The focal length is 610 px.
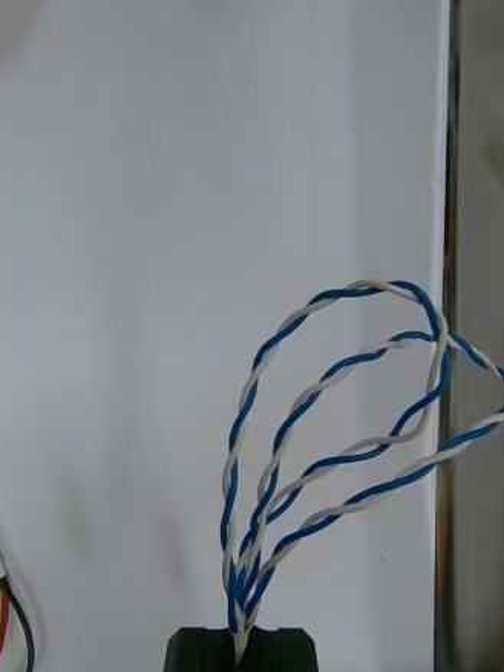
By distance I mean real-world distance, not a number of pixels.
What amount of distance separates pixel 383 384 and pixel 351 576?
6.5cm

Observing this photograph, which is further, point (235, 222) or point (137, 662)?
point (137, 662)

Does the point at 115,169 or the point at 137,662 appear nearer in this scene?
the point at 115,169

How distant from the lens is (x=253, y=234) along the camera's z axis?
0.172 m

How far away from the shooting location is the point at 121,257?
0.170 metres

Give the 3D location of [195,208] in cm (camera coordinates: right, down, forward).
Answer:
(-1.6, -3.5, 16.9)

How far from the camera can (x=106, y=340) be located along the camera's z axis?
6.83 inches

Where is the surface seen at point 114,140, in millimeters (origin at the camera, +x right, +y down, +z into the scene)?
(-37, -53, 164)

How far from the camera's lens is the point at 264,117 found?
16.7cm

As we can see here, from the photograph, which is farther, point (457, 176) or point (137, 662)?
point (137, 662)

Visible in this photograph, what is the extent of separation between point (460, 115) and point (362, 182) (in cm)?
3.2

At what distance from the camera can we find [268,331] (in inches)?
7.00

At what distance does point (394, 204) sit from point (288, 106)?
0.040 metres

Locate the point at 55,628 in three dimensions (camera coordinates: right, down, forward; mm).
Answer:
(-63, 94, 189)

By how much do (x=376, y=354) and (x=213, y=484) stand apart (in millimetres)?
63

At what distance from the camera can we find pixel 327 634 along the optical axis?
19.9 centimetres

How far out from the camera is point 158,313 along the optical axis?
0.570 feet

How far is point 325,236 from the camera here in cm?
17.4

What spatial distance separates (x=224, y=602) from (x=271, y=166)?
0.448 feet

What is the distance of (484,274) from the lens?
0.169 m

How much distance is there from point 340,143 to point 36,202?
0.281 feet
